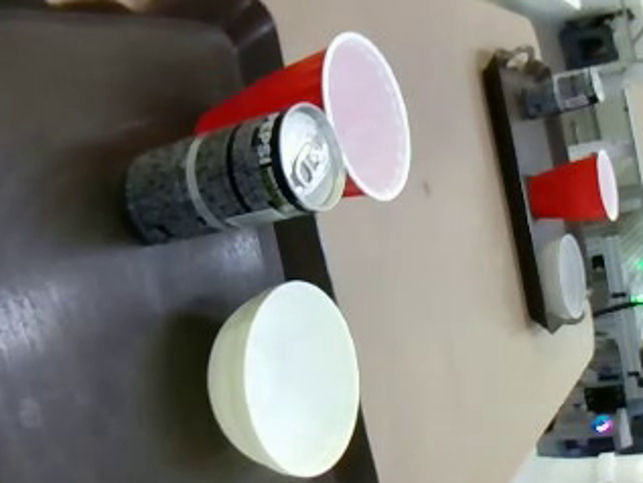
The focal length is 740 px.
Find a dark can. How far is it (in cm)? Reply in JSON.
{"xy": [268, 169], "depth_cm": 32.6}
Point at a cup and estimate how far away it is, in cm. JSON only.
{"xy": [581, 189], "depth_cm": 95.1}
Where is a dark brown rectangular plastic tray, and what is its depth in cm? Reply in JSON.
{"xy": [80, 331], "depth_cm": 35.3}
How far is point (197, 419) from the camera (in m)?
0.417
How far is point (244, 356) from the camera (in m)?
0.375
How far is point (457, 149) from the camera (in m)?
0.807
